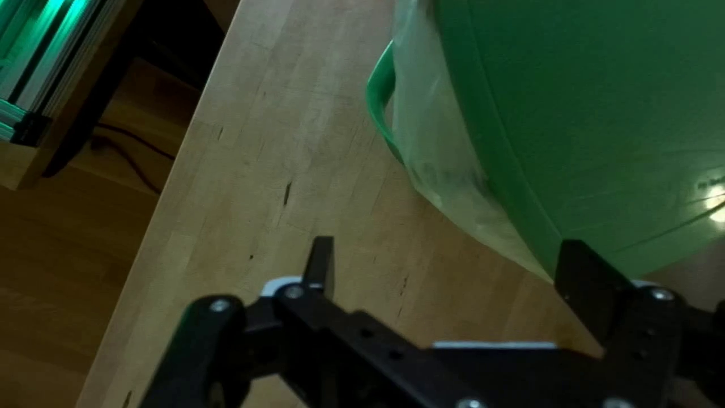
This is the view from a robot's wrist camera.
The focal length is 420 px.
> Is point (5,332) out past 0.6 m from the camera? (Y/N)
Y
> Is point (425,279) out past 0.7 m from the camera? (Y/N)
N
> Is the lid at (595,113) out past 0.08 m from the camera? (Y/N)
Y
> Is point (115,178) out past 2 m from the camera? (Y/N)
N
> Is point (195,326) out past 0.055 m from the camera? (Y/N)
Y
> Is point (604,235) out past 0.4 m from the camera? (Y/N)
N
